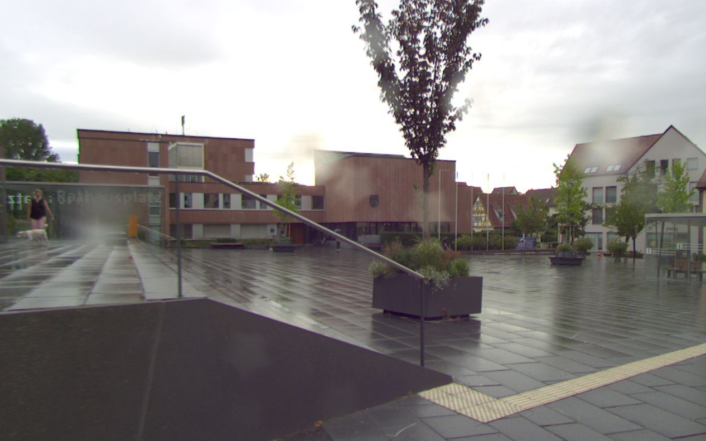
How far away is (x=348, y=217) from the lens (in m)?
58.8

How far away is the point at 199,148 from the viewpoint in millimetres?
70732

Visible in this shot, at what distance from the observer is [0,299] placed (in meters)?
3.70

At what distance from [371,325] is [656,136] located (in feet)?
266

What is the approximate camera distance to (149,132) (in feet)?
225

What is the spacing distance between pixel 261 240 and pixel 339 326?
52926 mm

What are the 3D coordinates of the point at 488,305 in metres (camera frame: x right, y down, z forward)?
(3.07, 1.84, 12.26)

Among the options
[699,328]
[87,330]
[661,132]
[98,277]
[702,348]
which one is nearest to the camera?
[87,330]

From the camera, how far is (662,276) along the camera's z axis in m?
24.1

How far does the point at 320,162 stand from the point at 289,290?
174 ft

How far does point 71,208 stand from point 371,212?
2792 centimetres

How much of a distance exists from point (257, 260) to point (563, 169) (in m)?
37.2

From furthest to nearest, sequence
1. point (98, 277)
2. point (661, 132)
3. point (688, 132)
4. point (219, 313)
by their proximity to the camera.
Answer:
point (661, 132)
point (688, 132)
point (98, 277)
point (219, 313)

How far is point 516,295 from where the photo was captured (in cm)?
1491

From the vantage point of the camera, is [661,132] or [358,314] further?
[661,132]

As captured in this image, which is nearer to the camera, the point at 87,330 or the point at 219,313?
the point at 87,330

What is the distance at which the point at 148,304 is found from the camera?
12.5ft

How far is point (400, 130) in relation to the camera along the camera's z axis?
10500 millimetres

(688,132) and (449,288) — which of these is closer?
(449,288)

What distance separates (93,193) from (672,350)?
137 feet

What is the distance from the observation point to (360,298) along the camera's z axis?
12.9 meters

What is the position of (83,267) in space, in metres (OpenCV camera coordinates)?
(-3.38, 0.58, 7.09)

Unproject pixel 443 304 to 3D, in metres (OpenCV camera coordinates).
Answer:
(1.60, 1.43, 9.67)
